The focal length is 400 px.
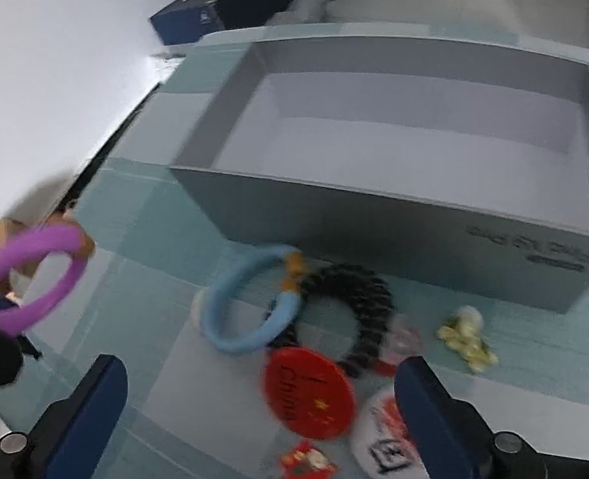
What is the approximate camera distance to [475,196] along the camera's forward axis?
0.182 meters

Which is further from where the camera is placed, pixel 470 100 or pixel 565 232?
pixel 470 100

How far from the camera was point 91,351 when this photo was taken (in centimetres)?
20.0

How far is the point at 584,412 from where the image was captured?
11.8 cm

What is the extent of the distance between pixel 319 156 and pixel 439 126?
0.072 meters

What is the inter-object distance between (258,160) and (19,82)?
2.695 feet

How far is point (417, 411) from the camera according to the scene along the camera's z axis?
93 millimetres

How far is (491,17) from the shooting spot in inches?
36.72

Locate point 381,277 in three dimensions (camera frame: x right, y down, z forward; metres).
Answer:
(0.041, 0.018, 0.181)

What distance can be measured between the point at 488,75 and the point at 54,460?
0.716ft

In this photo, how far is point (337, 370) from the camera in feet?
0.463

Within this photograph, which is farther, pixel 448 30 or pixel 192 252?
pixel 448 30

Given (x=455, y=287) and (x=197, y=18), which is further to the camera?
(x=197, y=18)

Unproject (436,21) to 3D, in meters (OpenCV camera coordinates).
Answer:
(0.423, -0.632, 0.974)

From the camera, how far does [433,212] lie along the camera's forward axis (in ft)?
0.413

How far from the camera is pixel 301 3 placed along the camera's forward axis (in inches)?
38.54

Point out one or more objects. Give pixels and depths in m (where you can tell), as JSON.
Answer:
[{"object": "little yellowish trinket", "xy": [468, 330], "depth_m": 0.146}, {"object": "small red charm", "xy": [307, 469], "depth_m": 0.130}, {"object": "tabletop", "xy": [568, 406], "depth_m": 0.123}, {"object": "light blue ring", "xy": [253, 305]}, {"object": "red round badge", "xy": [308, 396], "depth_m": 0.145}, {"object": "white round badge", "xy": [387, 440], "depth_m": 0.136}]

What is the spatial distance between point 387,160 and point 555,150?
96 mm
